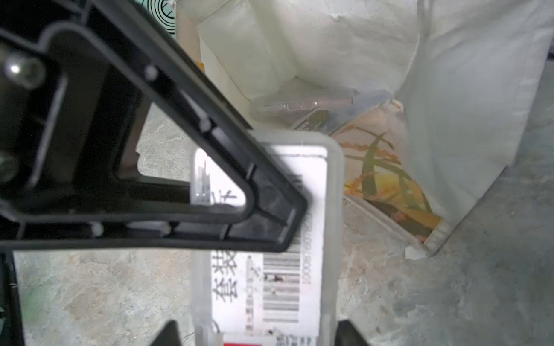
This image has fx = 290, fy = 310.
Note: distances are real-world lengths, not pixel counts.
the spot at pixel [520, 244] ↔ the spot at pixel [126, 282] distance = 16.8 in
camera depth of the spot at pixel [80, 298] = 13.6 in
the spot at pixel [13, 94] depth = 2.3 in
closer: the spot at pixel [225, 135] or the spot at pixel [126, 282] = the spot at pixel [225, 135]
range delta the spot at pixel [520, 244] minus the spot at pixel [247, 264] = 8.3 in
Euclidean the spot at pixel [80, 298]–the spot at pixel [225, 135] = 15.7 in
